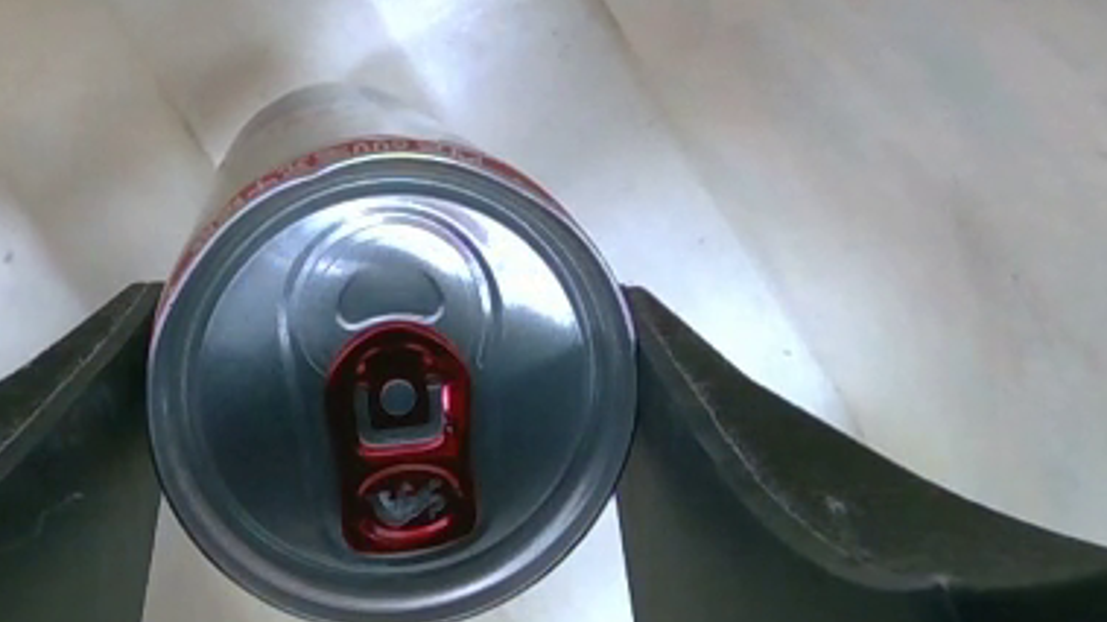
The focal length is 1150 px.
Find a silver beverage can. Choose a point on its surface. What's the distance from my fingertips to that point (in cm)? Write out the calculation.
Where the fingertips would meet: at (393, 310), depth ≈ 14.9 cm
Silver beverage can: at (392, 348), depth ≈ 11.8 cm
Forward = object depth − fingertip depth = 11.8 − 14.9 = -3.1 cm
Right of the fingertips ≈ 0.1 cm
Down from the fingertips ≈ 0.0 cm
Straight-line distance = √(forward² + right² + down²) = √((-3.1)² + 0.1² + 0.0²) = 3.1 cm
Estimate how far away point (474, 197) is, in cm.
12.0
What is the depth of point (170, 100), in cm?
29.4
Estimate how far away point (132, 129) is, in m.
0.273
